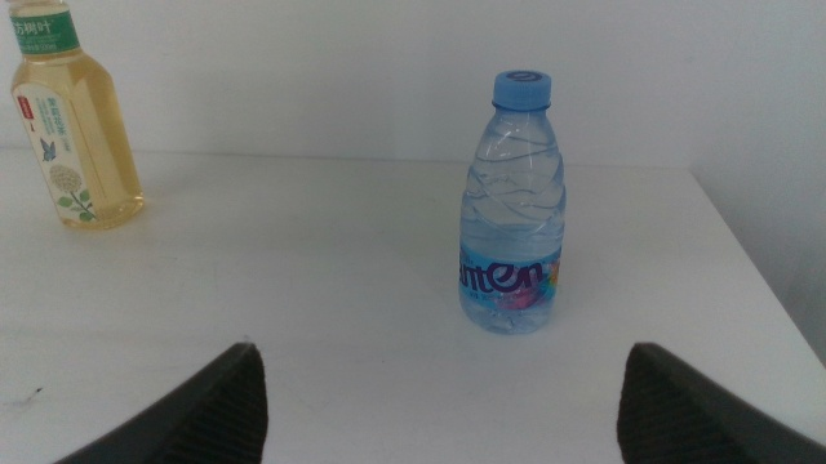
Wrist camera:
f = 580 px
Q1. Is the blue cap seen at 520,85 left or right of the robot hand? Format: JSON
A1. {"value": "right"}

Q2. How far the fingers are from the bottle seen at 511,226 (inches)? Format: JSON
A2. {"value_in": 9.3}

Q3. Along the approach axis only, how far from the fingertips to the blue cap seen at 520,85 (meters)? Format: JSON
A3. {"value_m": 0.222}

